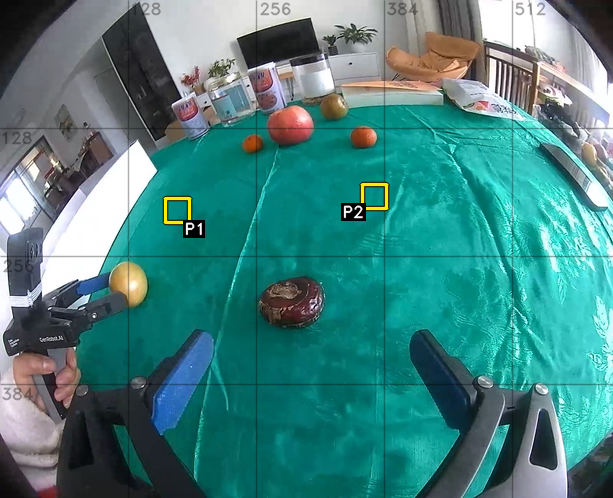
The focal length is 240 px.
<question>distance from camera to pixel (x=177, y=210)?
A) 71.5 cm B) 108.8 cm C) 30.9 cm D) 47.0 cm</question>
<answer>C</answer>
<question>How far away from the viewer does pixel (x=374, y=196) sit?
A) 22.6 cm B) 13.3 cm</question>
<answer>A</answer>
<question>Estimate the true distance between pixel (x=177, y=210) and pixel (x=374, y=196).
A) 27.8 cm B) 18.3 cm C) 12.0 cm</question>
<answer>A</answer>
